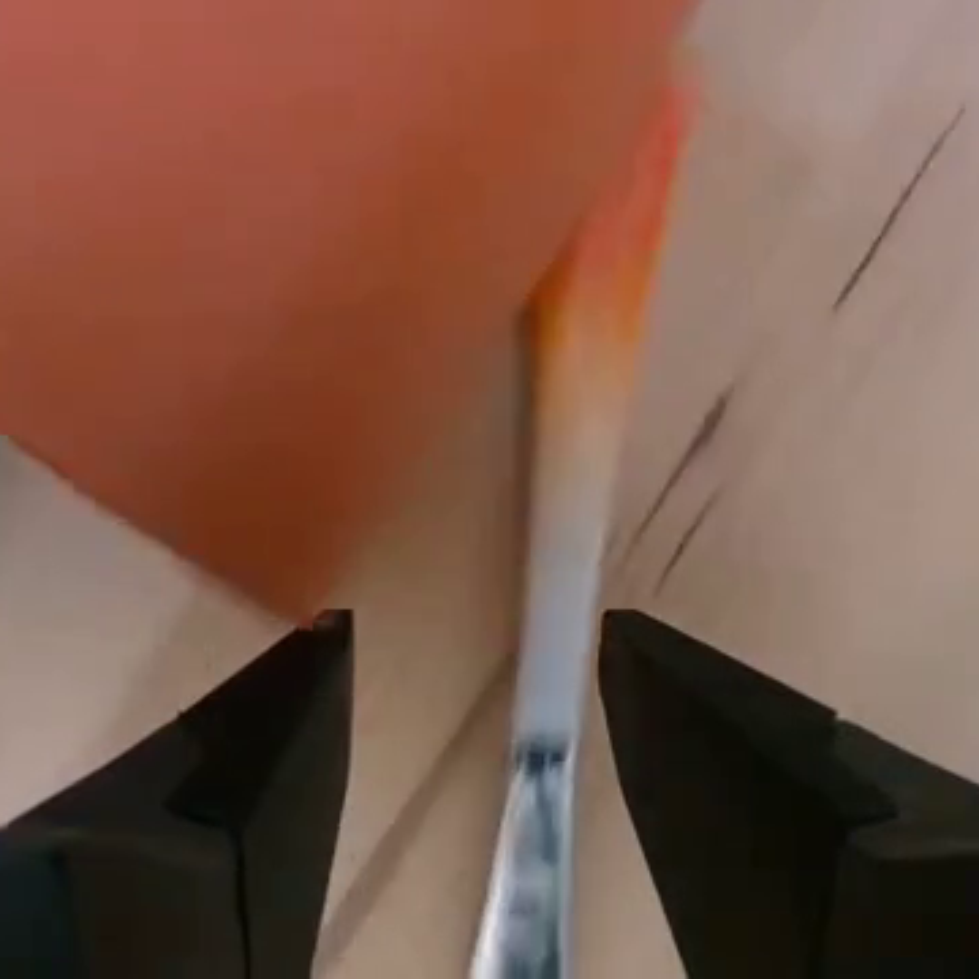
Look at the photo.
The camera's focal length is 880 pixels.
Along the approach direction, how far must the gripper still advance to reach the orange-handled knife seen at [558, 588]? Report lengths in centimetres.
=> 2.0 cm.
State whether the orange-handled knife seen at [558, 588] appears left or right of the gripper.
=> Right.
